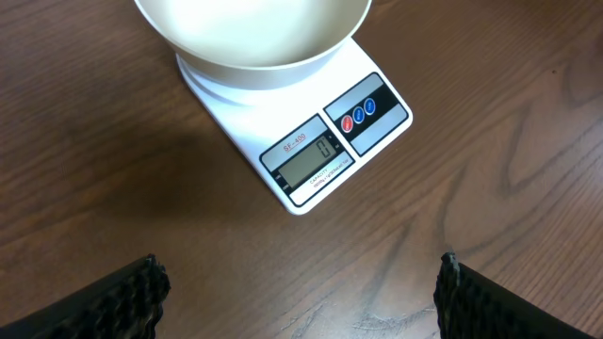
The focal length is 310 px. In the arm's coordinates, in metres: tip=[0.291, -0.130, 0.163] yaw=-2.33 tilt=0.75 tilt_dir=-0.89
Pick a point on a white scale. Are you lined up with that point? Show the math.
White scale: pixel (308, 128)
Going straight down, the gripper lands at: (277, 265)
Offset right in the picture ≈ 0.022 m
Offset up in the picture ≈ 0.118 m
Picture right, in the arm's axes = (cos(yaw), sin(yaw)) = (cos(-2.33), sin(-2.33)) = (-0.688, -0.725)
Picture up, in the arm's axes = (-sin(yaw), cos(yaw)) = (0.725, -0.688)
Move = offset right × picture right + offset up × picture up = 0.022 × (-0.688, -0.725) + 0.118 × (0.725, -0.688) = (0.070, -0.097) m
Target = tip + move = (0.291, -0.130) + (0.070, -0.097) = (0.361, -0.227) m
Distance to move = √(0.070² + (-0.097)²) = 0.120 m
Lined up (within 0.02 m)? 0.120 ≥ 0.02, so no
